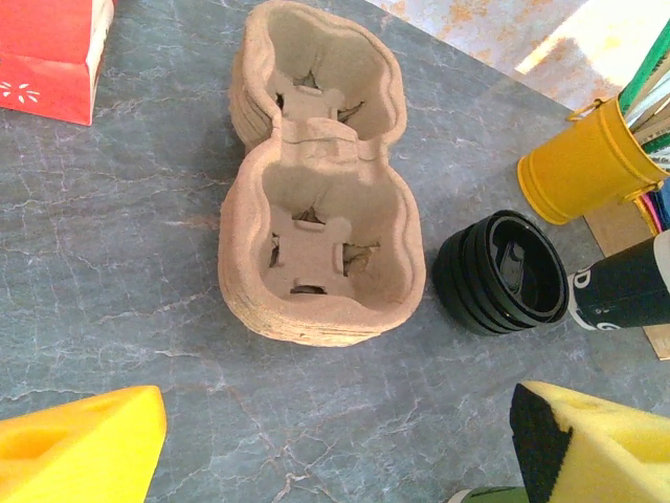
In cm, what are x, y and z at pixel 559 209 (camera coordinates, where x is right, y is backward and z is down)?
(25.1, -44.7, -4.7)

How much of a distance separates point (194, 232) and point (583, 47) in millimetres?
584

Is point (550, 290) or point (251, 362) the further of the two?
point (550, 290)

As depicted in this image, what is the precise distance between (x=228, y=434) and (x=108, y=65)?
24.8cm

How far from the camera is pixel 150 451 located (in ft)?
0.29

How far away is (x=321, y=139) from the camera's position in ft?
0.76

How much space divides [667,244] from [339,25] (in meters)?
0.32

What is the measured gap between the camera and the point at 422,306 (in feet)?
1.08

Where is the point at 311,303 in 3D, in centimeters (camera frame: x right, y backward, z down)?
(-0.9, -19.4, 2.4)

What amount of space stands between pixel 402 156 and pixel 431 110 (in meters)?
0.09

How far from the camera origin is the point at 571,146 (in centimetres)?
41.7

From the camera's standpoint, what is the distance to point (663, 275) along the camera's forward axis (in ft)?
1.12

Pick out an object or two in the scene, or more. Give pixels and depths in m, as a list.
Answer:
- brown pulp cup carrier (314, 220): 0.260 m

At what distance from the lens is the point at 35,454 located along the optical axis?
2.89 inches

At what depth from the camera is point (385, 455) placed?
26.7 centimetres

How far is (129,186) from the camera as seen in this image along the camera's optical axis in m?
0.25

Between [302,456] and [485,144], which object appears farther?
[485,144]

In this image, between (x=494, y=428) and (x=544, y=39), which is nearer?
(x=494, y=428)
